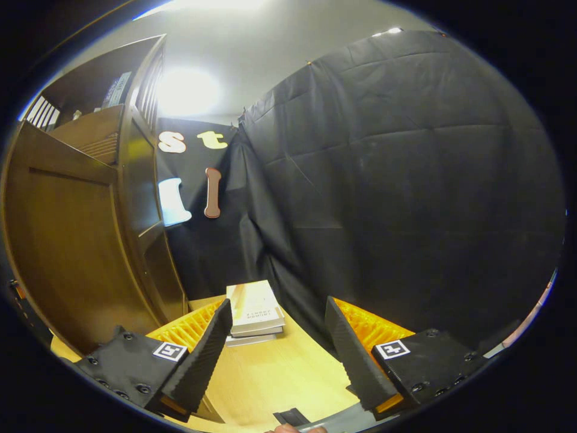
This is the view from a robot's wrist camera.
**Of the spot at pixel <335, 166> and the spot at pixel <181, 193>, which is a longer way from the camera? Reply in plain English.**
It's the spot at pixel <181, 193>.

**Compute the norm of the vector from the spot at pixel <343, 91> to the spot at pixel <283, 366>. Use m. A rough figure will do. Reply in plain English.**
1.08 m

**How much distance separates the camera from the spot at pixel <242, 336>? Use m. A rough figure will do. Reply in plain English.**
About 0.45 m from the camera.

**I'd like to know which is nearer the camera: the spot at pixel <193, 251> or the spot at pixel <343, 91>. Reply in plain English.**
the spot at pixel <343, 91>

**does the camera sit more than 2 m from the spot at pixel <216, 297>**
no

